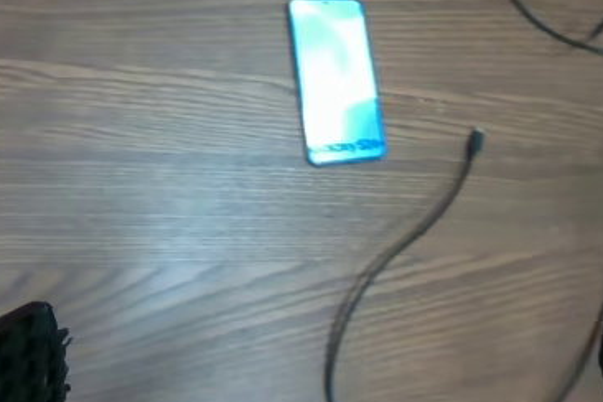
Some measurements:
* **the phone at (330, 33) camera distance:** 50 cm
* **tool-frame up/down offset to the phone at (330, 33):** down: 6 cm
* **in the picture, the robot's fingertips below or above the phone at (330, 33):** below
